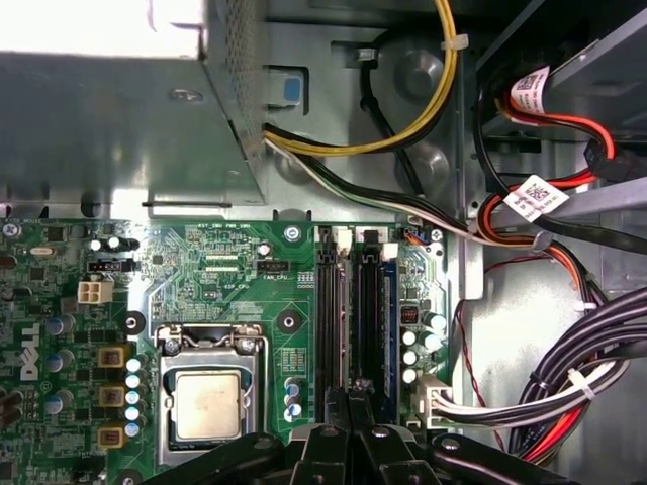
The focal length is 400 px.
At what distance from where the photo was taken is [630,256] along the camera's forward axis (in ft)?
0.535

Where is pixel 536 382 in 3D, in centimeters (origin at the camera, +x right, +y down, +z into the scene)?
(8.8, 5.5, 16.3)

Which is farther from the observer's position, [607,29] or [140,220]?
[140,220]

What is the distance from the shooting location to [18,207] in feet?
0.634

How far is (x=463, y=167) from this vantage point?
21.4 cm

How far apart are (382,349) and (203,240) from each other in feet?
0.329

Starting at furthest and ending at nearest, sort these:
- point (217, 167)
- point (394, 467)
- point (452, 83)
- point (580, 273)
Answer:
1. point (580, 273)
2. point (452, 83)
3. point (217, 167)
4. point (394, 467)

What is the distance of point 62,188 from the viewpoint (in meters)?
0.160

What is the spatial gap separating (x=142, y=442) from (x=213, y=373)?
48 mm

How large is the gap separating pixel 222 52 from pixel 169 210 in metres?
0.139

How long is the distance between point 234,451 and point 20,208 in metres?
0.174

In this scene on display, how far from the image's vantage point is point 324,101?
214 mm

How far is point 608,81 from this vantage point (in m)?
0.146

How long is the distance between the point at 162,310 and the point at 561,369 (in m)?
0.176

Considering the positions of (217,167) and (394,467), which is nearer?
(394,467)

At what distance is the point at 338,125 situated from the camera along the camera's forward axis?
0.214 meters

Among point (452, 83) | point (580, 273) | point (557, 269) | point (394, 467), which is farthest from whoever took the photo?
point (557, 269)

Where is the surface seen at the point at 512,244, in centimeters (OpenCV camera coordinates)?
(8.9, -0.2, 18.7)

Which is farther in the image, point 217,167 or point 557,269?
point 557,269

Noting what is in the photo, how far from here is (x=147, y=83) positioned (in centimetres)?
6.5

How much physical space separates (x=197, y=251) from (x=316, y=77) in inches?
4.39

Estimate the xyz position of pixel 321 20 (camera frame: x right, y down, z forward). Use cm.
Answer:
(0.0, -12.2, 21.3)

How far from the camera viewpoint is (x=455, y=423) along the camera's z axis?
0.173 m
